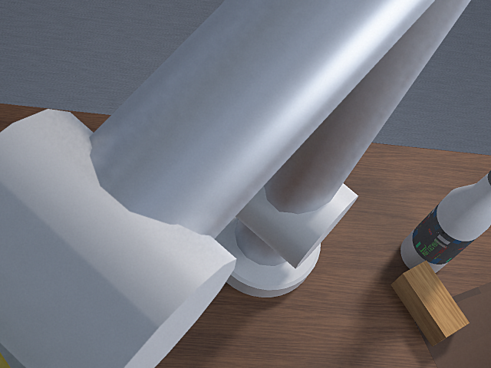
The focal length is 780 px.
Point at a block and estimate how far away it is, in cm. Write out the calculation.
Pixel: (430, 303)
Opposite edges: (408, 270), (450, 334)
Apparent size = √((450 − 408)² + (334 − 270)²) = 77 px
Actual size ≈ 9.1 cm
Depth = focal length × actual size / apparent size = 780 × 9.1 / 77 = 92.2 cm
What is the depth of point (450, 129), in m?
2.16
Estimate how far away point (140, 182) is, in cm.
35.6
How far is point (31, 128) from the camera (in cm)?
36.1
